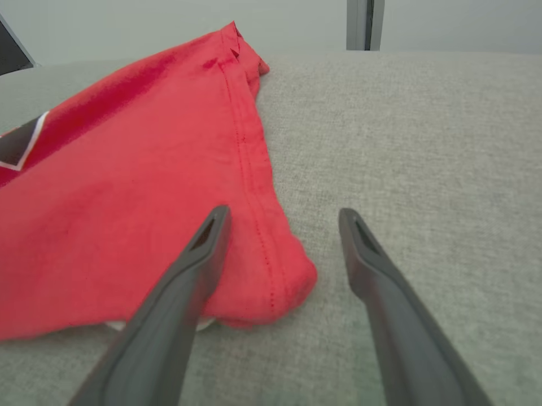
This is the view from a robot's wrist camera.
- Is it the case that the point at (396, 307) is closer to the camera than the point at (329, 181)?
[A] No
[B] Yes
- B
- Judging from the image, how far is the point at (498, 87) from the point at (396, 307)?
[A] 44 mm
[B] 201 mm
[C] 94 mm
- B
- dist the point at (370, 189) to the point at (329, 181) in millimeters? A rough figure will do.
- 20 mm
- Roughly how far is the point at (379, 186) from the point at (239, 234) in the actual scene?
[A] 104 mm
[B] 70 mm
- B
